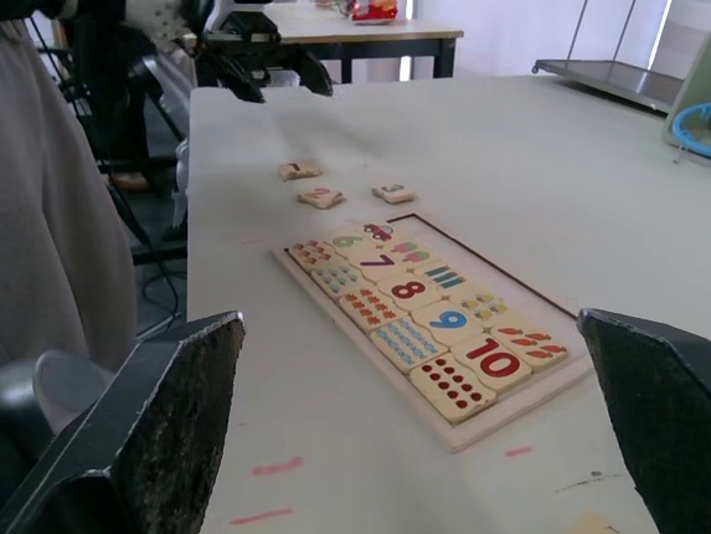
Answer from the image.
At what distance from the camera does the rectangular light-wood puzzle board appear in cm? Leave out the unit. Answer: 25.4
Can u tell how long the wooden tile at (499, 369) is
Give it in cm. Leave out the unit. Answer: 3.5
